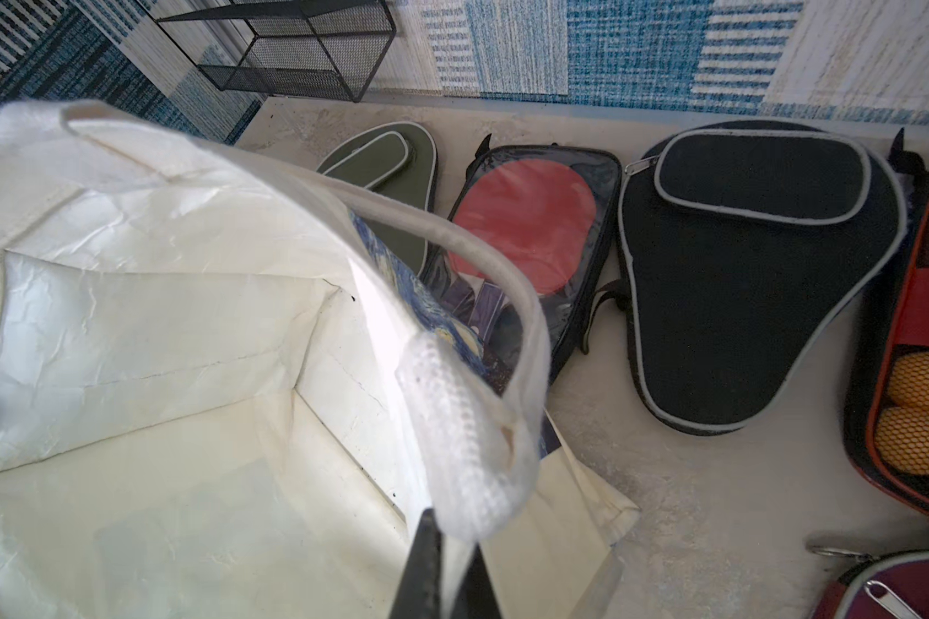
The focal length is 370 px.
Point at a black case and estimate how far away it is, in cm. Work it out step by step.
Pixel: (751, 275)
Opposite edges: (630, 367), (825, 132)
Size in the image = √((825 − 630)² + (367 − 132)²) = 305 px
Physical size ≈ 24.6 cm
Distance from the camera = focal length × physical size / size in the image = 370 × 24.6 / 305 = 29.8 cm
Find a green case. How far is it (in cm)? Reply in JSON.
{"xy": [372, 166], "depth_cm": 52.6}
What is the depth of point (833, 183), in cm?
29.7
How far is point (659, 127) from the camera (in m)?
0.424
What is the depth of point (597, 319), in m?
0.358
